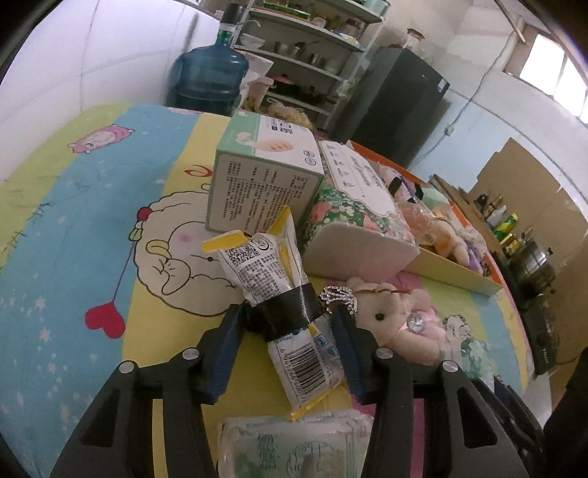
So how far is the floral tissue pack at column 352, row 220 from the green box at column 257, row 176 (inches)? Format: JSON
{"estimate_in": 2.5}
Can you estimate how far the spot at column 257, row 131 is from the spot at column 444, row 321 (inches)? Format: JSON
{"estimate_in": 9.7}
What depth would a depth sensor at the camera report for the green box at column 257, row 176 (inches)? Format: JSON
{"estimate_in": 5.1}
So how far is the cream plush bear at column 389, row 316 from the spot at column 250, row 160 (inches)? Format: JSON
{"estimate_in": 4.9}
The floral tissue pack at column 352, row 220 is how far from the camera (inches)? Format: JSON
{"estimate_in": 5.1}
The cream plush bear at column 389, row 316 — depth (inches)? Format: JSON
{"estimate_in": 5.1}
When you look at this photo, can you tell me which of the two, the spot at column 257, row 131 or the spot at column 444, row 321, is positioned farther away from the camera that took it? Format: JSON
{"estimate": "spot at column 444, row 321"}
